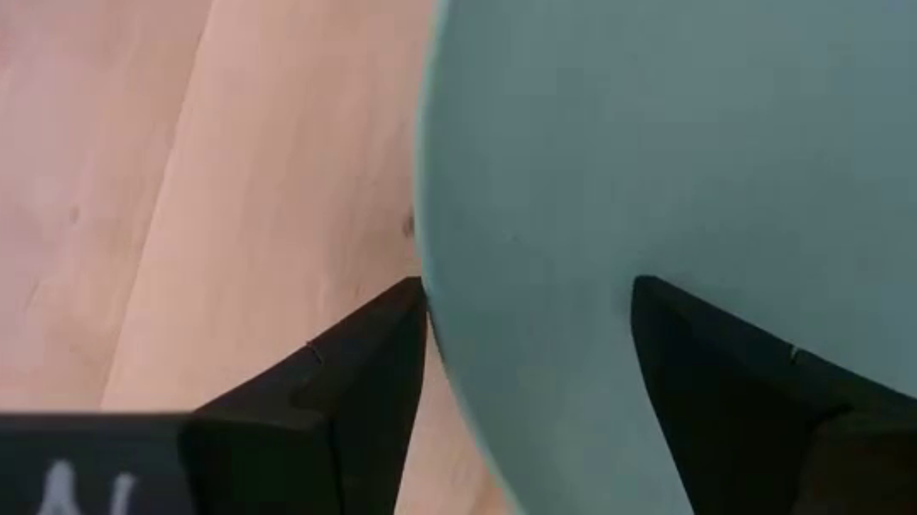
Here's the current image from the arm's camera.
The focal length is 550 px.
How far must I translate sideways so my jaws align with the light green plate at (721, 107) (cm)? Return JSON. Count right as positive.
Answer:
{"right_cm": 3.5}
How much does the wrist need to advance for the fingertips to be even with the light green plate (cm)? Return JSON.
Answer:
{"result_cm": 0.6}
